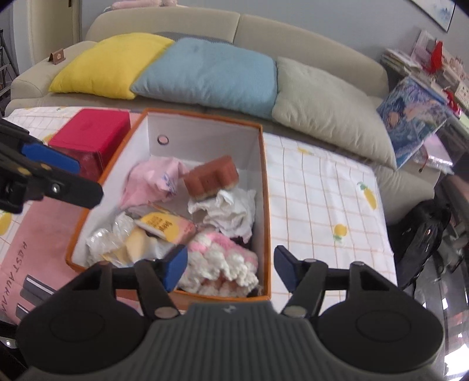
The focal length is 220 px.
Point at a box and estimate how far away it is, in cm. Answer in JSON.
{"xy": [194, 138], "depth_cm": 40.5}
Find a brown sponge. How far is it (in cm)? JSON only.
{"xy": [209, 178], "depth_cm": 28.8}
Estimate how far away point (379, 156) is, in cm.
56.7
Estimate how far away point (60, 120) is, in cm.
47.6
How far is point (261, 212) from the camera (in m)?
0.286
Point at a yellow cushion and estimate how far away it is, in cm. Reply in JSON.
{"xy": [105, 70], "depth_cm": 52.2}
